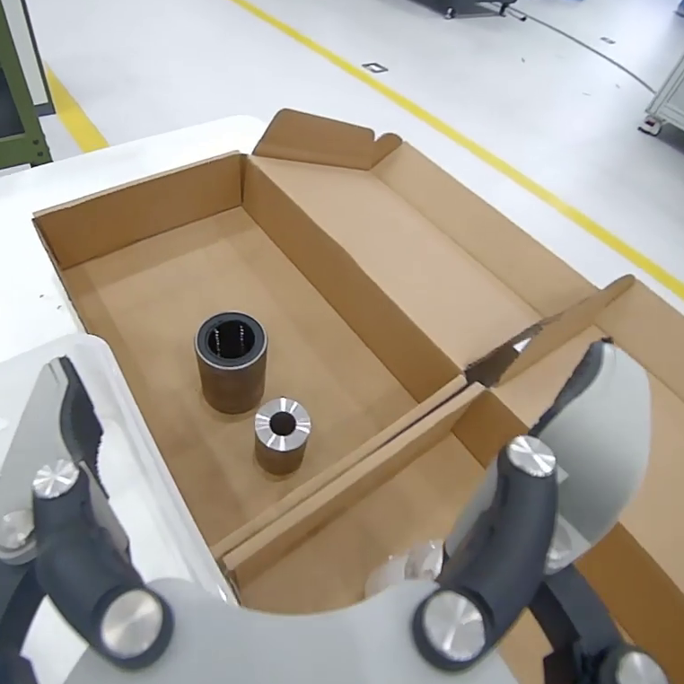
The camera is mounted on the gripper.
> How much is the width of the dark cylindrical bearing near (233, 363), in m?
Edge to edge, the dark cylindrical bearing near (233, 363) spans 0.046 m.
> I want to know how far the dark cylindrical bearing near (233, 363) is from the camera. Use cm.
From the lens, the dark cylindrical bearing near (233, 363) is about 28.8 cm away.
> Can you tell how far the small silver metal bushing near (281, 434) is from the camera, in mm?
The depth of the small silver metal bushing near (281, 434) is 303 mm.
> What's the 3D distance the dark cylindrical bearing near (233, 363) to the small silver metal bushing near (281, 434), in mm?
The small silver metal bushing near (281, 434) lies at a distance from the dark cylindrical bearing near (233, 363) of about 62 mm.
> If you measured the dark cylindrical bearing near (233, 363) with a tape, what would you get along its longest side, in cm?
A ruler laid along the dark cylindrical bearing near (233, 363) would read about 8.1 cm.
